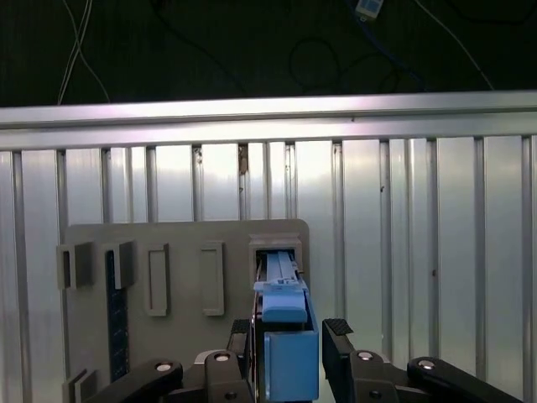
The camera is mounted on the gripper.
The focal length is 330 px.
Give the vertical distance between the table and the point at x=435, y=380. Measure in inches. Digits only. 7.2
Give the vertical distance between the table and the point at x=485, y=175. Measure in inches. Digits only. 0.0
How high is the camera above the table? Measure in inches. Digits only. 11.2
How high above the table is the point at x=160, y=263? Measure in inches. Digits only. 0.7
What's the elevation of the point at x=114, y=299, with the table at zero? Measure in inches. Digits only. 1.1
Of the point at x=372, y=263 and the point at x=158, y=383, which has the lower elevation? point at x=372, y=263
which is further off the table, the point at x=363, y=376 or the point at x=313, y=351 point at x=363, y=376
